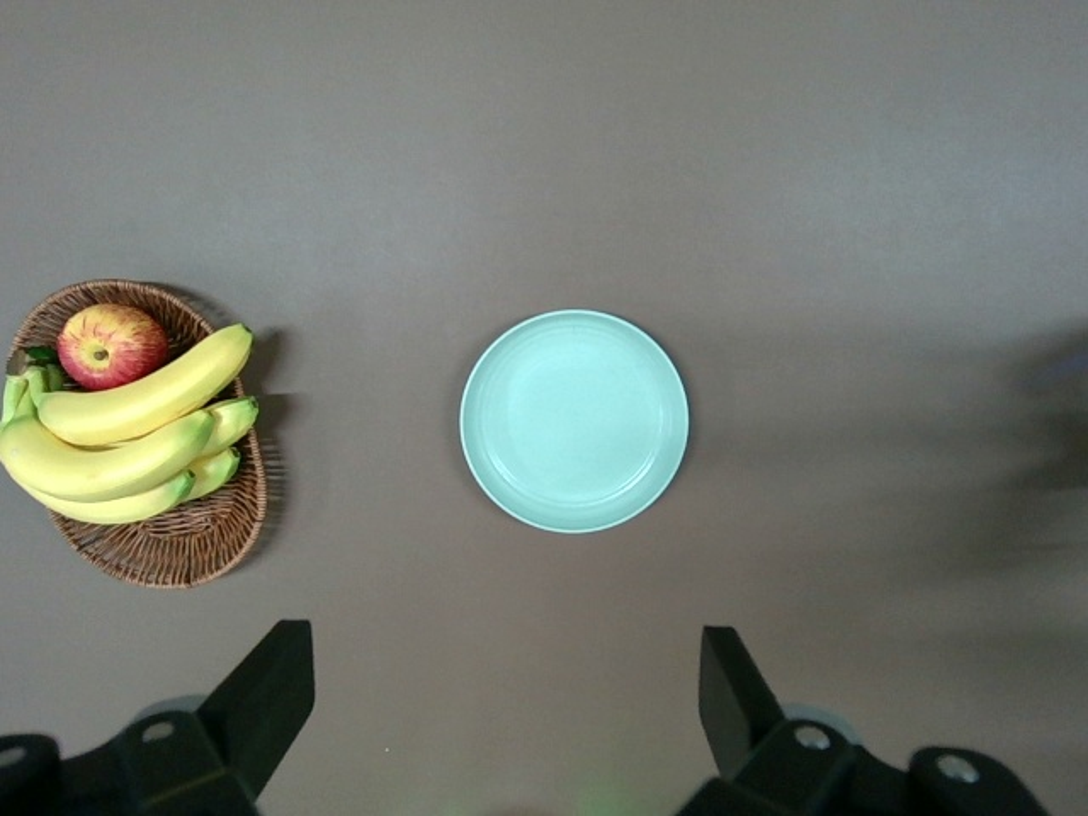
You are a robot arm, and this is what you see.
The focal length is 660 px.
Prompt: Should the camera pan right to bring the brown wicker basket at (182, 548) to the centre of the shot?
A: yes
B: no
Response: B

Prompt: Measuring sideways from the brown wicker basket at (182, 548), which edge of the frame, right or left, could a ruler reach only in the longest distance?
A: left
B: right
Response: B

